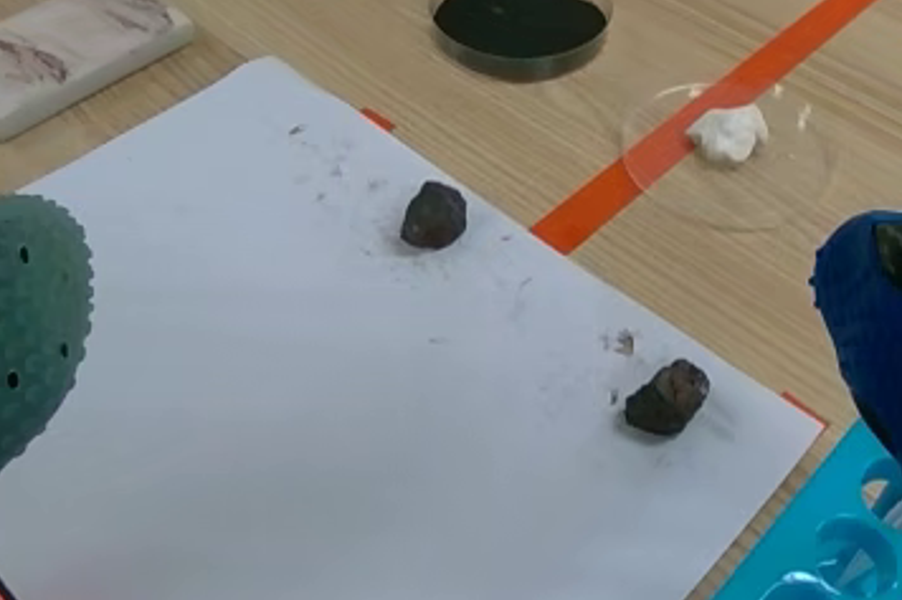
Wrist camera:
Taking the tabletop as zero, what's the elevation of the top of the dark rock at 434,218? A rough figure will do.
2 centimeters
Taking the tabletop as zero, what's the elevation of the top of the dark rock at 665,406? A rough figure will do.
2 centimeters
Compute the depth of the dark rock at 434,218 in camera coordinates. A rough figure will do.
38 centimeters
